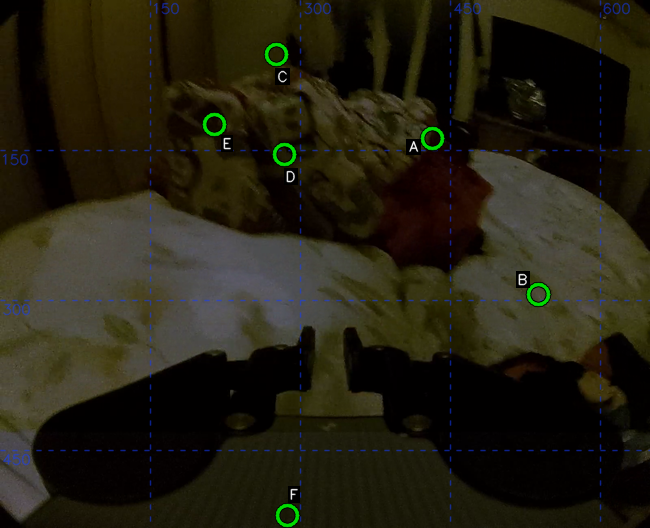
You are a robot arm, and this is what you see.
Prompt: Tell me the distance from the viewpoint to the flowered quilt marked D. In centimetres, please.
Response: around 35.7cm

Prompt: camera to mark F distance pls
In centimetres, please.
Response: around 3.9cm

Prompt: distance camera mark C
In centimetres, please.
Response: around 149.9cm

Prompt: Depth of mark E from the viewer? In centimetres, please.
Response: around 32.3cm

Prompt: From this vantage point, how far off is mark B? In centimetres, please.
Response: around 49.6cm

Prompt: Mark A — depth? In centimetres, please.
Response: around 56.6cm

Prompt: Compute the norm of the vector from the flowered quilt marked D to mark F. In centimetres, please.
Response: around 36.9cm

